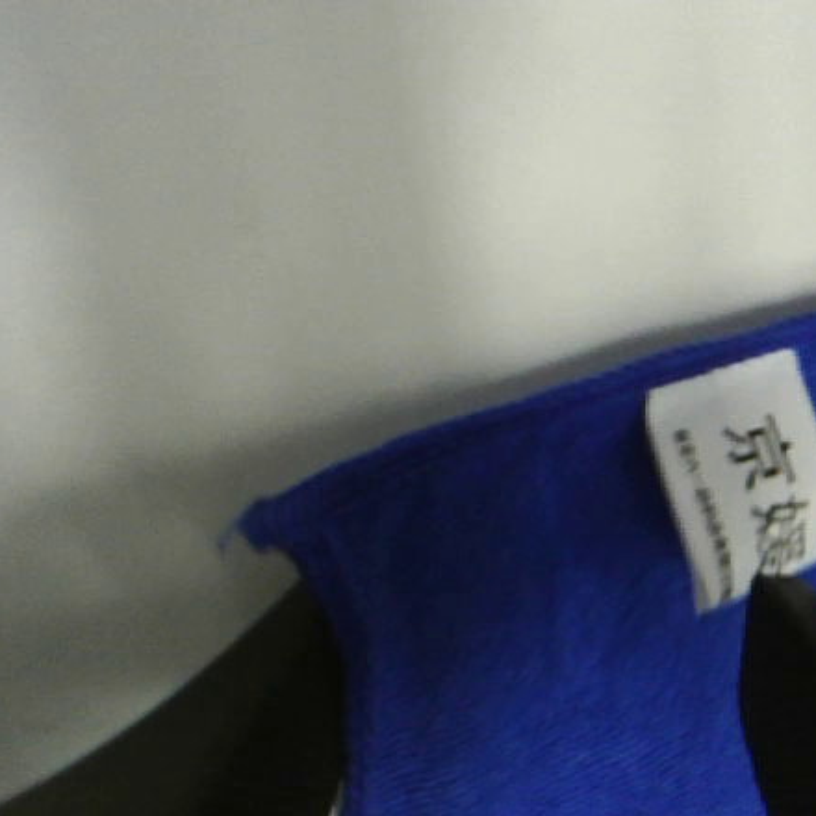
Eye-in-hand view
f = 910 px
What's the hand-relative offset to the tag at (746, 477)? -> 29 millimetres right, 18 millimetres up and 13 millimetres forward
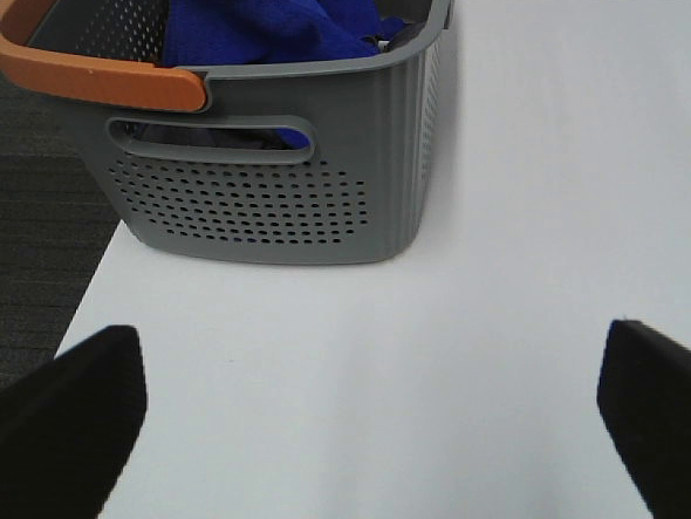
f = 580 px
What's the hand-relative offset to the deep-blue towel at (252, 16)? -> 89 millimetres left, 54 millimetres up and 384 millimetres forward
